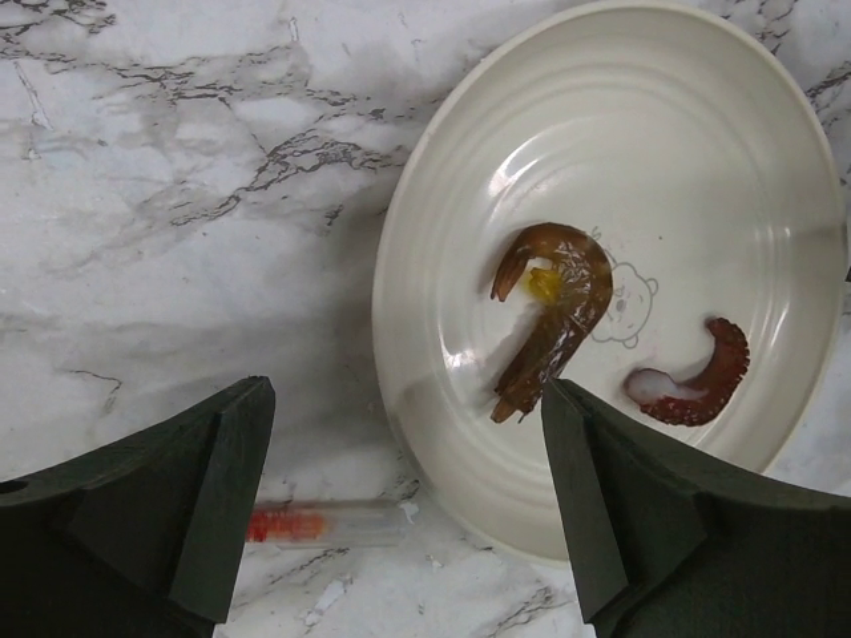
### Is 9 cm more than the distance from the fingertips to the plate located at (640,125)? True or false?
False

